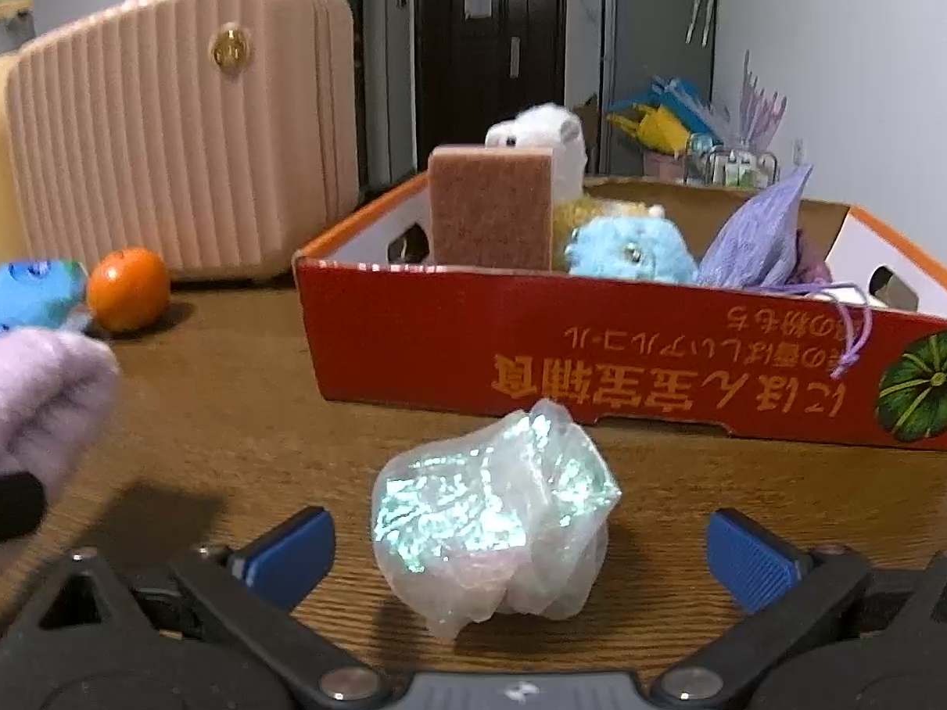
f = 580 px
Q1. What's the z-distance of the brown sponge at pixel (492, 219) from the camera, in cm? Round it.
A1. 32 cm.

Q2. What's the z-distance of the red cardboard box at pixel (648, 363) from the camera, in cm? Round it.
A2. 23 cm.

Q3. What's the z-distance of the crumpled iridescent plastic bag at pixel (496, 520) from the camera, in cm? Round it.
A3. 14 cm.

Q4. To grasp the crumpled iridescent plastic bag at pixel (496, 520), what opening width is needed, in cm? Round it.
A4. 6 cm.

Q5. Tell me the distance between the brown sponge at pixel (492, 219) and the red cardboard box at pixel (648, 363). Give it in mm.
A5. 141 mm.

